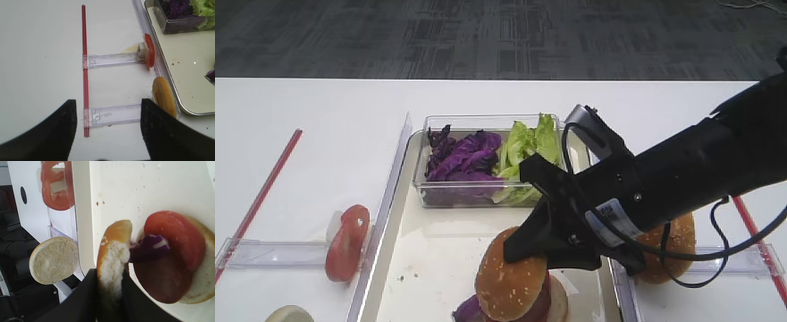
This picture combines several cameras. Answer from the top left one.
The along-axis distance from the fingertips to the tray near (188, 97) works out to seven inches.
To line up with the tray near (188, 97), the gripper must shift right.
